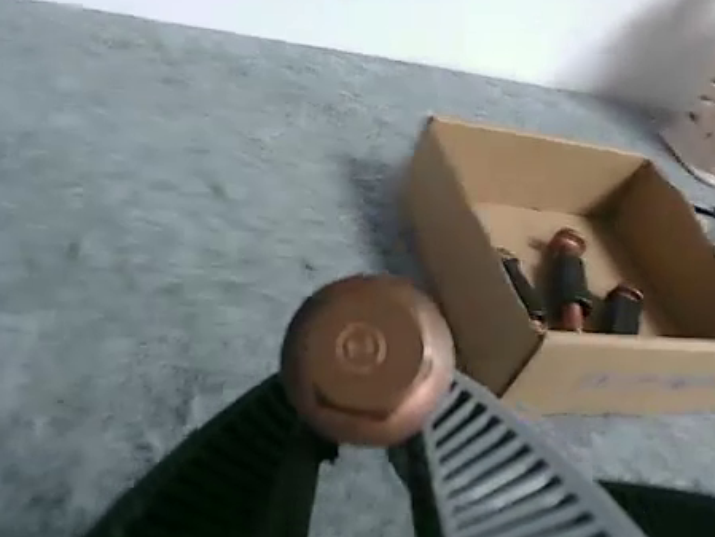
Let me check the distance from point column 696, row 462 to point column 330, row 529. I need it in centimeters. No need to be exact. Number only. 18
Please tell me the depth of point column 518, row 11 as seen from the camera. I need it in centimeters. No need to be exact. Number only. 52
Guess how far point column 144, row 521 is from the lens. I need it in centimeters. No need to be exact. Number only. 9
Identify the one closer to the camera: point column 257, row 352 or point column 35, row 134. point column 257, row 352
What's the spatial distance between point column 35, row 134 and point column 257, row 352, in centimeters? No need to be exact. Number only. 15
Tell me the distance from the viewpoint to point column 696, row 462. I need it in centimeters. No need to be exact. Number only. 32
